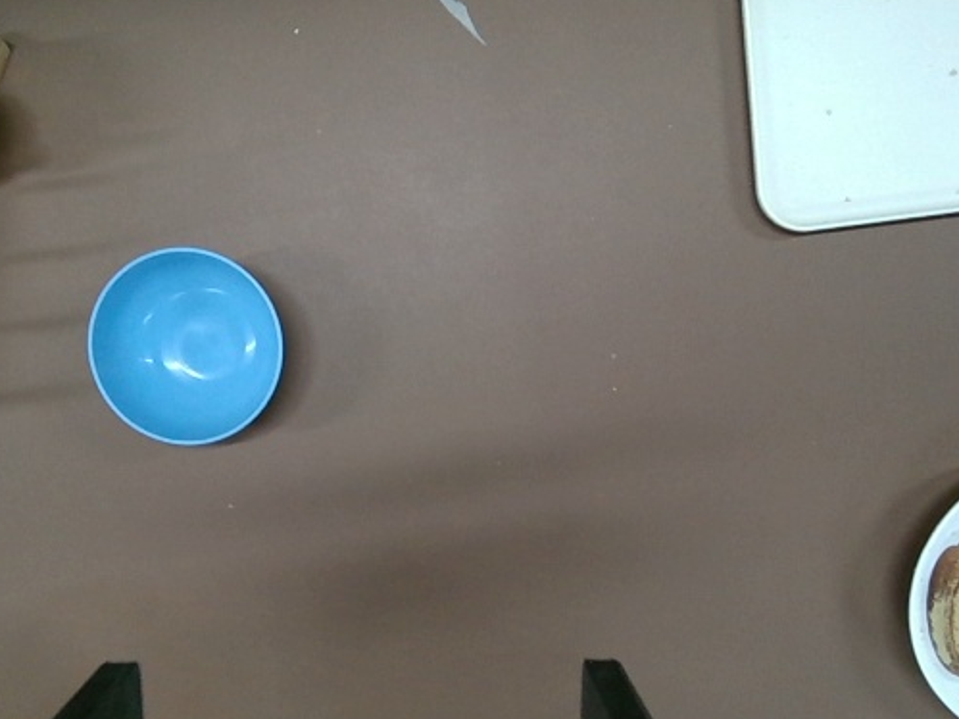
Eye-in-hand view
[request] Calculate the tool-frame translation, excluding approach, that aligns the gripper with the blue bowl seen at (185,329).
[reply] left by 157 mm, up by 76 mm
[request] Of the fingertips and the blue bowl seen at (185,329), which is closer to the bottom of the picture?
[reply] the fingertips
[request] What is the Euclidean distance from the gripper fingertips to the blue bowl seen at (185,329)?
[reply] 428 mm
